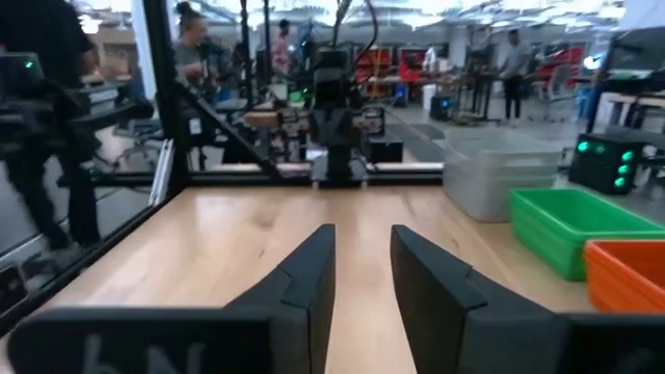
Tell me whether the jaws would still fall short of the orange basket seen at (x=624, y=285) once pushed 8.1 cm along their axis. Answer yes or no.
yes
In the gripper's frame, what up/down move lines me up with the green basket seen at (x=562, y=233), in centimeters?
The up/down offset of the green basket seen at (x=562, y=233) from the tool axis, in the end effector's frame, is 14 cm down.
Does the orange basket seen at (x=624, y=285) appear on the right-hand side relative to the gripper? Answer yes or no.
yes
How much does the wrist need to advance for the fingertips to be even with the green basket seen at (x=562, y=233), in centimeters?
27 cm or so.
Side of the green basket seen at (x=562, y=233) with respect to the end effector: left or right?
I'm going with right.
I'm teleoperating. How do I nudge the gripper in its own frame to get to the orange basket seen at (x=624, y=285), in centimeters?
It's 26 cm to the right, 14 cm down and 17 cm forward in the gripper's frame.
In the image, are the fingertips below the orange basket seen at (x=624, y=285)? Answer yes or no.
No.
